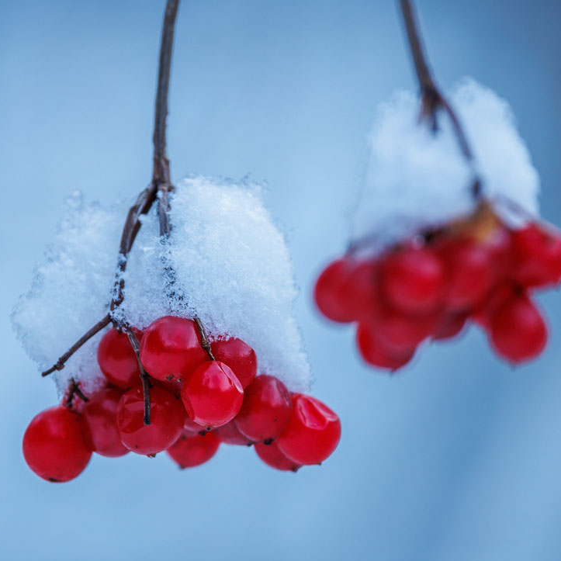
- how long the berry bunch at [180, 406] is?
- 3.7 cm
